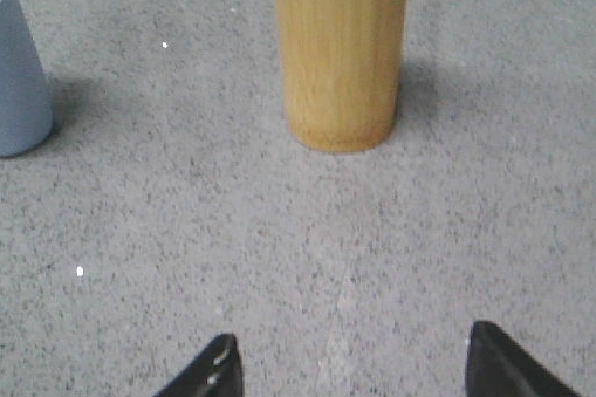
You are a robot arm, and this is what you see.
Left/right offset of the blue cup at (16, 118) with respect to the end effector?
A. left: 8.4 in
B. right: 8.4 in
A
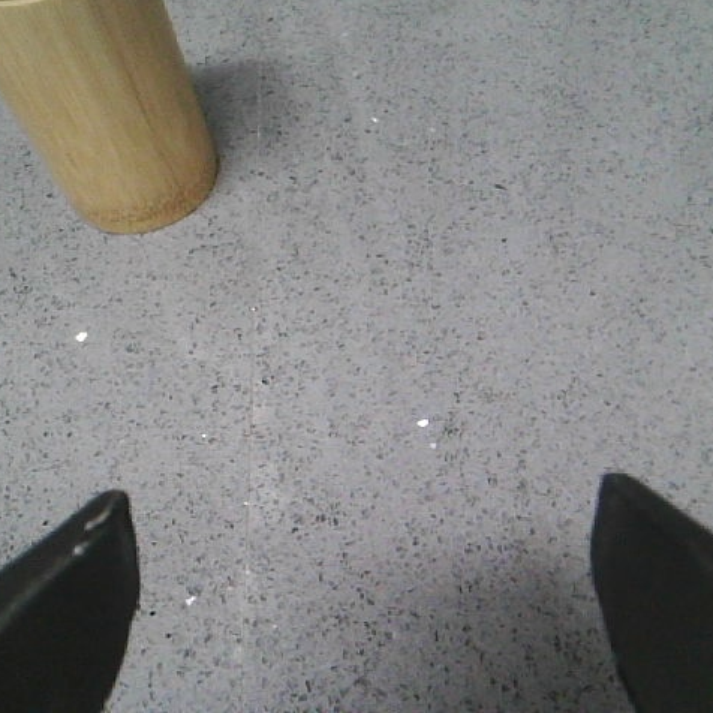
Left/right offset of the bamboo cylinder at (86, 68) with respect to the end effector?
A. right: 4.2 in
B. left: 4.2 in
B
